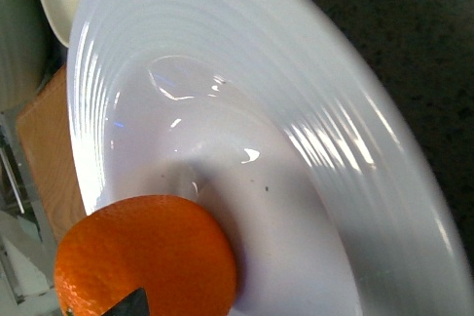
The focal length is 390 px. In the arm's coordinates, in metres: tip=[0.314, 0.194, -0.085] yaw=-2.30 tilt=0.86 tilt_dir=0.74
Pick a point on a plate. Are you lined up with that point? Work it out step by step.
Plate: pixel (219, 94)
Where the gripper would land if lowered vertically: (298, 297)
Offset right in the picture ~ -0.051 m
Offset up in the picture ~ 0.043 m
Picture right, in the arm's axes = (cos(yaw), sin(yaw)) = (cos(-2.30), sin(-2.30)) = (-0.666, -0.746)
Picture up, in the arm's axes = (-sin(yaw), cos(yaw)) = (0.746, -0.666)
Move = offset right * picture right + offset up * picture up = -0.051 * (-0.666, -0.746) + 0.043 * (0.746, -0.666) = (0.066, 0.009) m
Target = tip + move = (0.314, 0.194) + (0.066, 0.009) = (0.380, 0.203) m
Distance to move = sqrt(0.066**2 + 0.009**2) = 0.067 m
Lined up (within 0.02 m)? 0.067 >= 0.02, so no
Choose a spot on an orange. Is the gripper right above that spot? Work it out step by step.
Orange: pixel (158, 244)
Where the gripper would land if lowered vertically: (298, 297)
Offset right in the picture ~ -0.061 m
Offset up in the picture ~ -0.009 m, ignoring height (the point only appears above the landing spot because of the viewpoint)
Picture right, in the arm's axes = (cos(yaw), sin(yaw)) = (cos(-2.30), sin(-2.30)) = (-0.666, -0.746)
Picture up, in the arm's axes = (-sin(yaw), cos(yaw)) = (0.746, -0.666)
Move = offset right * picture right + offset up * picture up = -0.061 * (-0.666, -0.746) + (-0.009) * (0.746, -0.666) = (0.034, 0.051) m
Target = tip + move = (0.314, 0.194) + (0.034, 0.051) = (0.348, 0.245) m
Distance to move = sqrt(0.034**2 + 0.051**2) = 0.061 m
Lined up (within 0.02 m)? 0.061 >= 0.02, so no
